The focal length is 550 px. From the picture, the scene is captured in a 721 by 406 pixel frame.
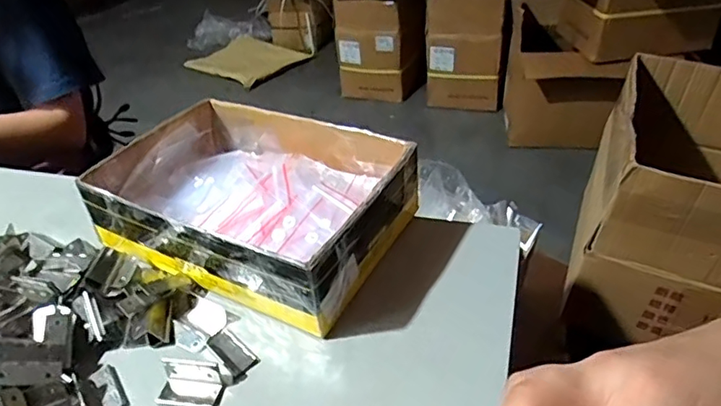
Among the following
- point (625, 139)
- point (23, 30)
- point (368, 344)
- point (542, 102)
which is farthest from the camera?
point (542, 102)

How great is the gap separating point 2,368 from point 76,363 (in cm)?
5.6

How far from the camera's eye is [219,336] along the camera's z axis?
414 mm

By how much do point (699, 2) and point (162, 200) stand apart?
5.552 ft

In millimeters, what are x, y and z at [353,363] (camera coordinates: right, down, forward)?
(-5, 115, 391)

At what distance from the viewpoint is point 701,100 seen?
2.486 feet

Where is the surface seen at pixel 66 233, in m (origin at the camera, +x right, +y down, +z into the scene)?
(-0.288, 0.030, 0.534)

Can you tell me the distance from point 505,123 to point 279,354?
1.845m

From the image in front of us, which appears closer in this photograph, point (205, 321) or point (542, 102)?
point (205, 321)

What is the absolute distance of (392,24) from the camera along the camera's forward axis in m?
2.138

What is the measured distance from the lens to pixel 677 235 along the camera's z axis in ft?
1.846

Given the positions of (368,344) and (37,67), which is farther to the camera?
(37,67)

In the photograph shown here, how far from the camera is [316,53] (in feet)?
9.229

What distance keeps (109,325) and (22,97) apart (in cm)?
58.2

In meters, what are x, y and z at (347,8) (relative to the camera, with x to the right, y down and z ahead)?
(-0.052, -0.764, 2.142)

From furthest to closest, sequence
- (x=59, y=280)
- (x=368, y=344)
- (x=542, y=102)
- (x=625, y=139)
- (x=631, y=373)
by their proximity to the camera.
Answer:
(x=542, y=102), (x=625, y=139), (x=59, y=280), (x=368, y=344), (x=631, y=373)

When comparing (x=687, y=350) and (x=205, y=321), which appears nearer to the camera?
(x=687, y=350)

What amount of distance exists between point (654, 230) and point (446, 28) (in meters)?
1.840

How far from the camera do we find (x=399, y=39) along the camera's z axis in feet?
7.183

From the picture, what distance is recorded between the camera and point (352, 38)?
7.346 ft

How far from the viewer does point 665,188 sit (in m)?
0.540

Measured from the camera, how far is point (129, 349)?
41.4 cm

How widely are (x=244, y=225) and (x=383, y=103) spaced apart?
2.019m
